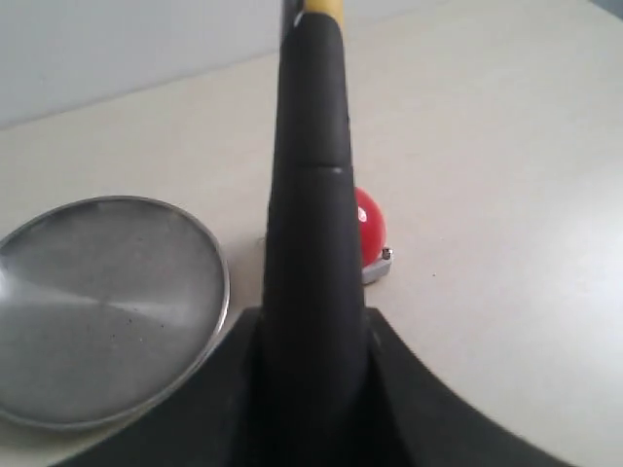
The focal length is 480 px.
The distance from the camera to the red button at pixel (370, 226) is 38.0 centimetres.
As far as I can tell, the hammer handle at pixel (311, 195) is 9.9 centimetres from the camera.
The 3D distance between pixel (87, 78) and the hammer handle at pixel (311, 195) comes to 52.6 centimetres.
The distance from the camera to pixel (357, 25) exceeds that to pixel (139, 289) by 27.8 centimetres.
